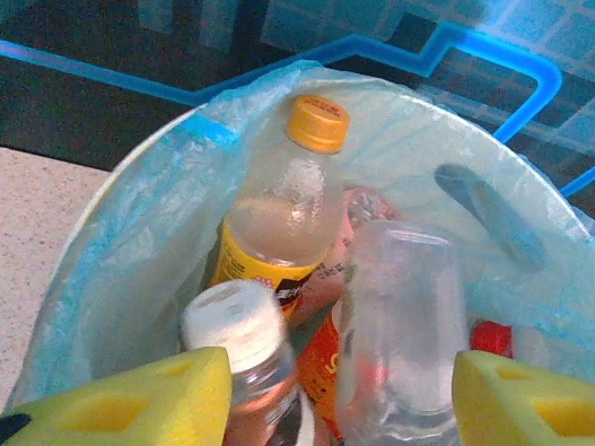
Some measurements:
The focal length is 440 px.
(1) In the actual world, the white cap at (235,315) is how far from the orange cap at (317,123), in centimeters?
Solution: About 10.1 centimeters.
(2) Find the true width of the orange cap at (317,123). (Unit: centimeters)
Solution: About 2.8 centimeters.
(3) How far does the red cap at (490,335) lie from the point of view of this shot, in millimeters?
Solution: About 264 millimeters.
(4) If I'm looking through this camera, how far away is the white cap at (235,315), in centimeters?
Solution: About 14.7 centimeters.
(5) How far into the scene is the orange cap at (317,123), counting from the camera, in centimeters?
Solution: About 20.9 centimeters.
